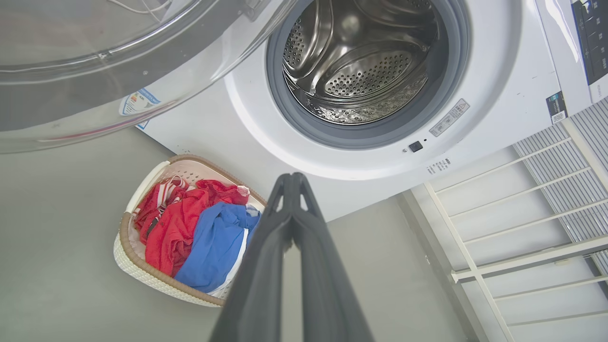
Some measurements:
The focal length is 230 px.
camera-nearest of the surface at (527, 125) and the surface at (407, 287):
the surface at (527, 125)
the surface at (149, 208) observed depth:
45.7cm
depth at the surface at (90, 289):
38.6cm
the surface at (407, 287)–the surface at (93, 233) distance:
133.0cm
